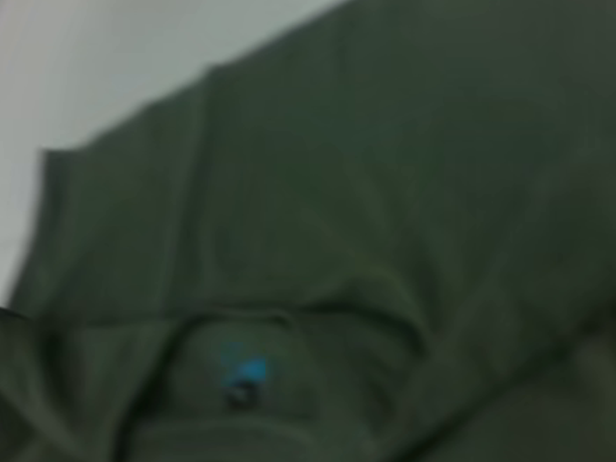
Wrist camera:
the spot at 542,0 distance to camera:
448 mm
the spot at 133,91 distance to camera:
717 mm
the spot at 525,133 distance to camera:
411 mm
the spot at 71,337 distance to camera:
580 mm
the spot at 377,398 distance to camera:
384 mm
